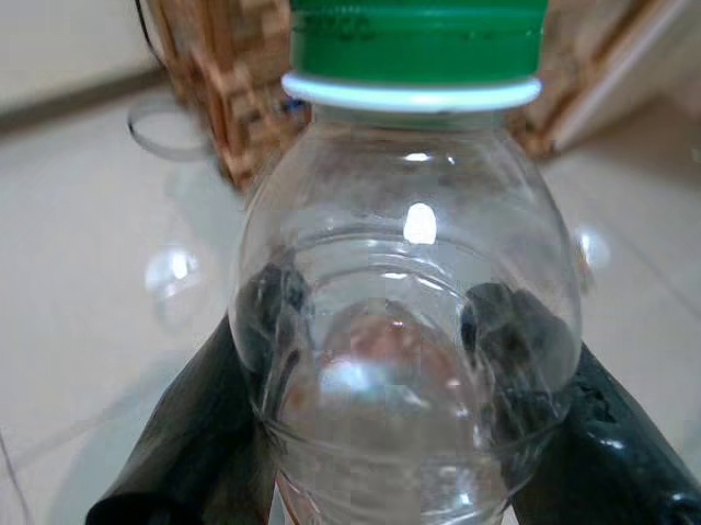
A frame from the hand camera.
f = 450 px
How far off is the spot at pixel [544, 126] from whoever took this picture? 87.5 cm.
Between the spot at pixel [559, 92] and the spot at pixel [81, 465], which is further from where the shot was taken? The spot at pixel [559, 92].
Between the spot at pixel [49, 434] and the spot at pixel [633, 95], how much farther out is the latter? 30.9 cm.
